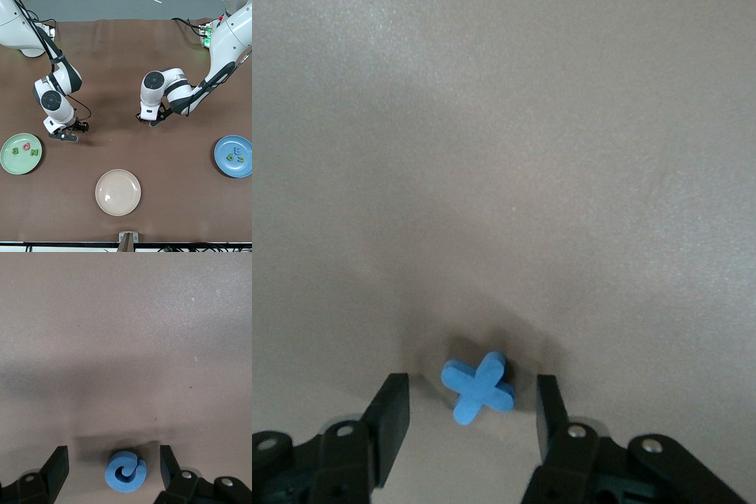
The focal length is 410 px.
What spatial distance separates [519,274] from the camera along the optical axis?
15.1cm

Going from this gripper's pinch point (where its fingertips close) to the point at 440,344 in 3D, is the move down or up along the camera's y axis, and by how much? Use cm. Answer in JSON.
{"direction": "up", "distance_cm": 2.9}

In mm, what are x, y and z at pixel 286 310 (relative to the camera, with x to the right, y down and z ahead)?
(-84, 22, 154)

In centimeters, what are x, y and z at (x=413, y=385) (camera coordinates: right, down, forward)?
(-3.6, 5.3, 15.8)

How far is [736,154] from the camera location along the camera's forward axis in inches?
5.62

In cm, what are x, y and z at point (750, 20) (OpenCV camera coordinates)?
(8.2, -7.7, 13.6)

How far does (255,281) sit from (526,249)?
104mm

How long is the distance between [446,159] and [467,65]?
0.03 m

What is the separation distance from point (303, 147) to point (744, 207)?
159 millimetres

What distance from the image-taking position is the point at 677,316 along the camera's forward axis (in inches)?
6.00

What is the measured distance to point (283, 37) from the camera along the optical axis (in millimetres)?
138

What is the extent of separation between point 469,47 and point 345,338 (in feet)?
0.38

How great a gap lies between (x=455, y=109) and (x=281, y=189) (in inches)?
2.75

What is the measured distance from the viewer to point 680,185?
145mm

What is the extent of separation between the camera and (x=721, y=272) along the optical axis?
0.15 meters

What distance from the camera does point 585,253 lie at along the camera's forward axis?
0.15 m

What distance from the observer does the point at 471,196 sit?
14.6 centimetres

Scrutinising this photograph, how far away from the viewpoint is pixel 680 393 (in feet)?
0.52

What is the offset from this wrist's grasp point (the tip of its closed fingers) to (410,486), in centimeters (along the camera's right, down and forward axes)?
(-2.6, 3.3, 0.2)

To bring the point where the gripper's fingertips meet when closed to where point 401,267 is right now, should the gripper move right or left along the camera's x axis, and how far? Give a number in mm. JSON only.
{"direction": "left", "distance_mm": 25}

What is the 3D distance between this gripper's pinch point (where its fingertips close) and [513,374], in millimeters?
25

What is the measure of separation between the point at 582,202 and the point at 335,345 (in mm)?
109
